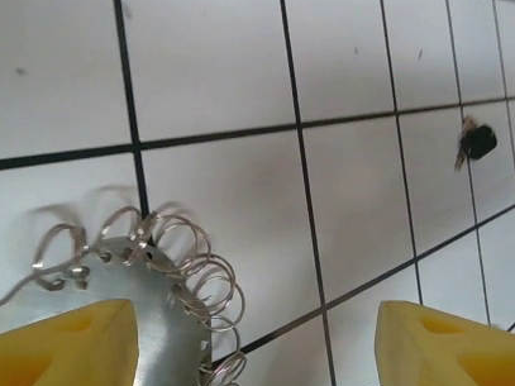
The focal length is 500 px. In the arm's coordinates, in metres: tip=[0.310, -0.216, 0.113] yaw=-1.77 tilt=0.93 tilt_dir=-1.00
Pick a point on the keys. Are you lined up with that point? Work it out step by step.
Keys: pixel (476, 141)
Where the gripper would land, going straight down: (35, 270)
Offset right in the picture ≈ 0.338 m
Offset up in the picture ≈ 0.073 m
Picture right, in the arm's axes = (cos(yaw), sin(yaw)) = (cos(-1.77), sin(-1.77)) = (-0.198, -0.980)
Picture up, in the arm's axes = (-sin(yaw), cos(yaw)) = (0.980, -0.198)
Move = offset right × picture right + offset up × picture up = 0.338 × (-0.198, -0.980) + 0.073 × (0.980, -0.198) = (0.005, -0.346) m
New position = tip + move = (0.310, -0.216) + (0.005, -0.346) = (0.315, -0.562) m
Distance to move = √(0.005² + (-0.346)²) = 0.346 m
Lined up (within 0.02 m)? 0.346 ≥ 0.02, so no
